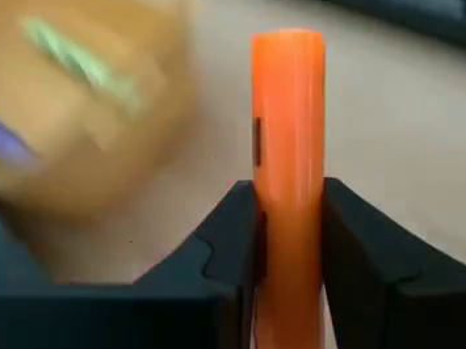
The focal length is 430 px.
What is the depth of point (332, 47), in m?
0.291
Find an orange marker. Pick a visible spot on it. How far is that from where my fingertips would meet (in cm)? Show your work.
Where the fingertips would meet: at (280, 198), depth ≈ 10.9 cm
Orange marker: at (286, 110), depth ≈ 8.8 cm
Forward = object depth − fingertip depth = 8.8 − 10.9 = -2.1 cm
Right of the fingertips ≈ -0.1 cm
Down from the fingertips ≈ -2.2 cm
Total distance = √(forward² + right² + down²) = √((-2.1)² + (-0.1)² + (-2.2)²) = 3.0 cm
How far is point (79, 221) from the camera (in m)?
0.239
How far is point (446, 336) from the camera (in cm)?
4.6
